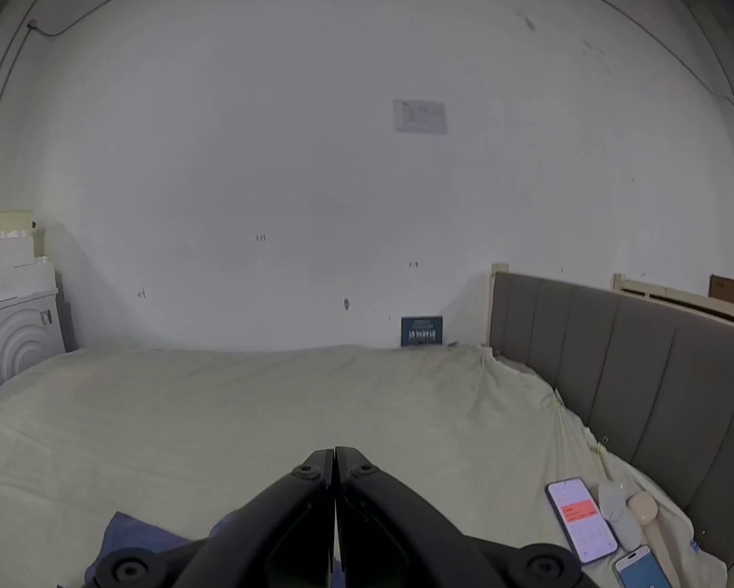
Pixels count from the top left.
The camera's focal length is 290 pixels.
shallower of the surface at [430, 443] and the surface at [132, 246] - the surface at [430, 443]
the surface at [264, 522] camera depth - 5.3 centimetres
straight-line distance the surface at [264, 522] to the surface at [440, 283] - 117.3 centimetres
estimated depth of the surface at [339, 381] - 81.2 centimetres
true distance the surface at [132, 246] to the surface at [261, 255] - 68.3 centimetres
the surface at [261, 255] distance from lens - 112.2 centimetres
